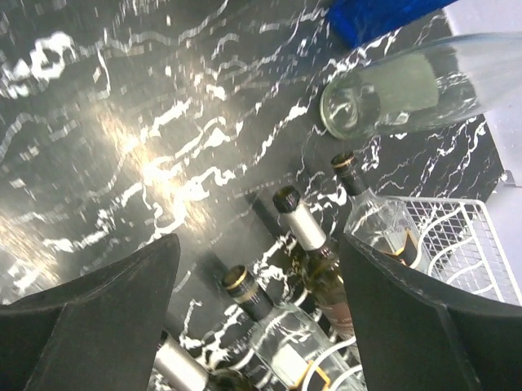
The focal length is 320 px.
How much left-right adjustment before the fingers are lined up with the wine bottle @ (x=287, y=340)? A rough figure will do.
right: 27mm

how far till the fingertips are even with the wine bottle @ (x=287, y=340)
A rough figure will do.
17mm

